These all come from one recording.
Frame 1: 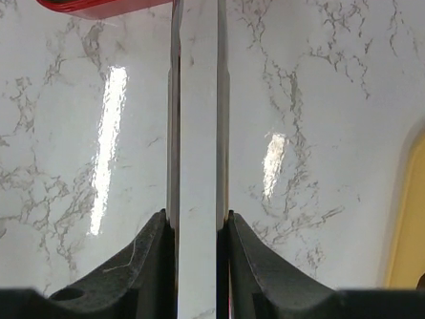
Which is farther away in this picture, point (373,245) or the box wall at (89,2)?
point (373,245)
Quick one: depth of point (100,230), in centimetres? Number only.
30.9
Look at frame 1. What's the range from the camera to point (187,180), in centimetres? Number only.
29.3
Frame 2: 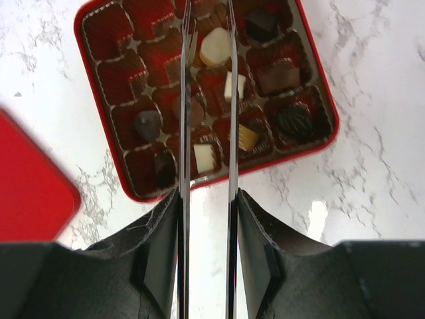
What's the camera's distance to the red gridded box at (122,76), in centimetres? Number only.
26.3
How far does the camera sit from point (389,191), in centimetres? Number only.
22.5
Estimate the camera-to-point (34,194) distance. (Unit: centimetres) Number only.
32.3
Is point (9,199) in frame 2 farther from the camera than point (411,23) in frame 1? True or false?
true
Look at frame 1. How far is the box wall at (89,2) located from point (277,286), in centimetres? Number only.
19.3
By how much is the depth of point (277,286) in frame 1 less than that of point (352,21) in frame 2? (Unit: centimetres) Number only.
14.6
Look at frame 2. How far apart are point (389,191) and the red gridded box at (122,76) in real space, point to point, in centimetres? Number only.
27.3
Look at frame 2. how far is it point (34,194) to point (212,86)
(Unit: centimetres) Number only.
26.6
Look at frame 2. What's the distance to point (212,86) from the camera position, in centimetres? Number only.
22.6
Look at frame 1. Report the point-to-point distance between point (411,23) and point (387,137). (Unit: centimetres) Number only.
7.9
